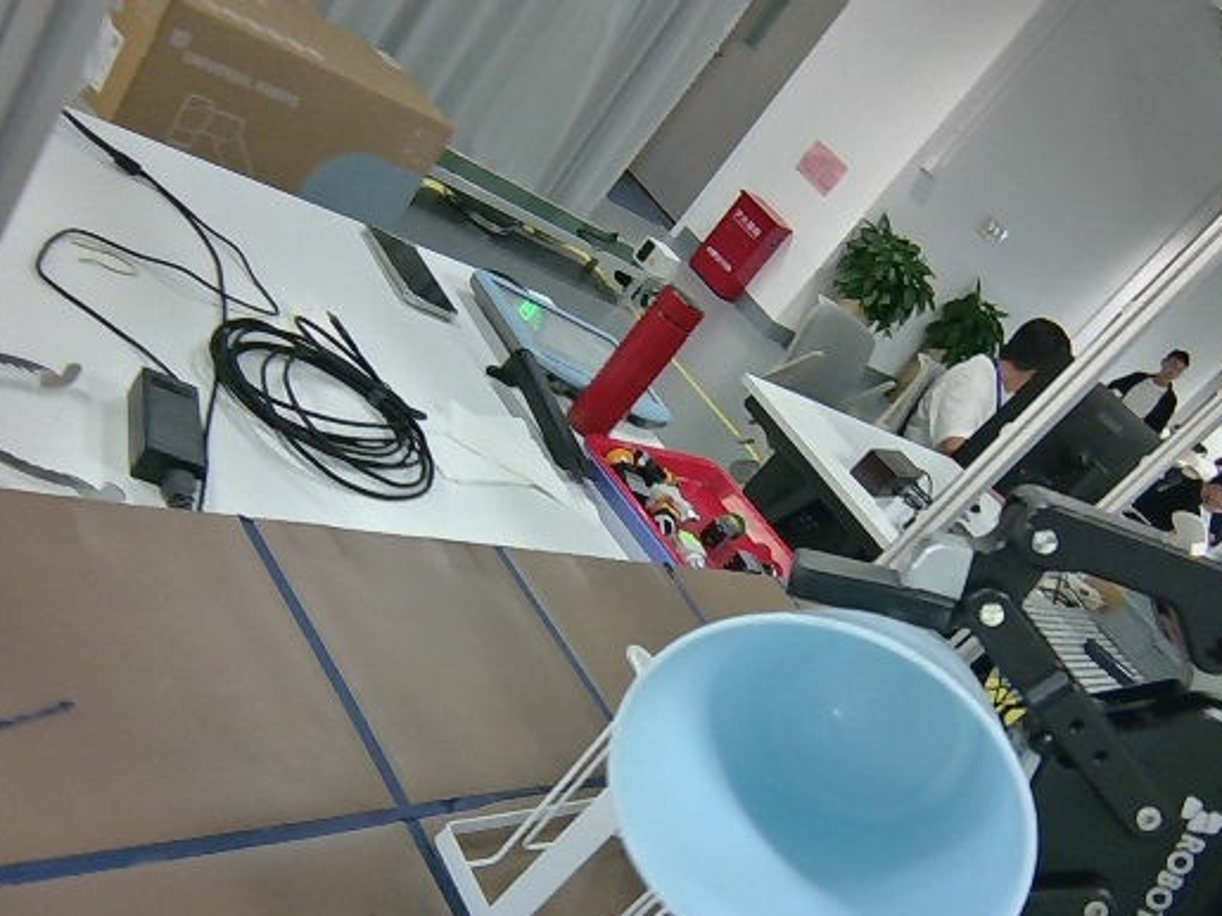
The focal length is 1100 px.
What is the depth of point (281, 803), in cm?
58.1
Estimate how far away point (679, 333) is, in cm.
138.9
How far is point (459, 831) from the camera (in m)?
0.652
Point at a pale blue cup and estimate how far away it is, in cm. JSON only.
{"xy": [819, 789], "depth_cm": 26.6}
